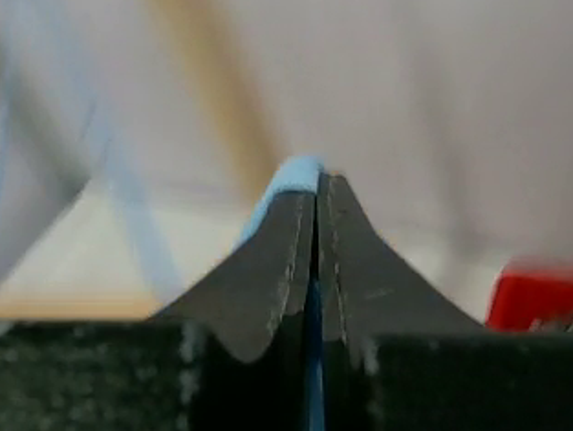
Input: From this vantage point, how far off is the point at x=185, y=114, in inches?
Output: 32.7 inches
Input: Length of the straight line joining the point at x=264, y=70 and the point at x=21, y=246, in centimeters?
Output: 50.9 centimeters
